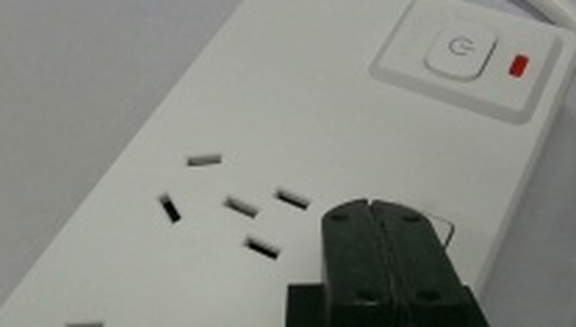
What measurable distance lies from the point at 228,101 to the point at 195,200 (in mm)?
28

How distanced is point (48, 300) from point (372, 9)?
0.340 ft

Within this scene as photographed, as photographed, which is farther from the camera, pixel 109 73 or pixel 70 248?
pixel 109 73

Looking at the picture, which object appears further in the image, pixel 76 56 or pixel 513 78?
pixel 76 56

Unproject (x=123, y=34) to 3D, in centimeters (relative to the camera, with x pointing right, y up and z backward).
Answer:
(-5.4, 4.2, -20.4)

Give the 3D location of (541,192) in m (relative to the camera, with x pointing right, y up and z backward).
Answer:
(0.064, -0.007, -0.148)

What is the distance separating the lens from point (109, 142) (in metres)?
0.178

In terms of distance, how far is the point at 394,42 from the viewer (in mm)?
148

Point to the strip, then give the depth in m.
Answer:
(148, 297), 0.120 m

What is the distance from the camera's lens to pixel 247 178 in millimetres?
133

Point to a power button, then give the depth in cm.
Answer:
(455, 54), 14.2 cm

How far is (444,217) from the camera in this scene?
0.397ft

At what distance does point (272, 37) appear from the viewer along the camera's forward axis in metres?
0.157

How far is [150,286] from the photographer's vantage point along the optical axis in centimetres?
12.1

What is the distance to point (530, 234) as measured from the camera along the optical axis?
142 millimetres

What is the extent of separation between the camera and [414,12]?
154mm

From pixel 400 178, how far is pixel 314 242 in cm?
2.3

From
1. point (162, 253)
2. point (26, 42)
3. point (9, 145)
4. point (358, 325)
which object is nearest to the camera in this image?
point (358, 325)

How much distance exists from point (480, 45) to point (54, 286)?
0.358 ft
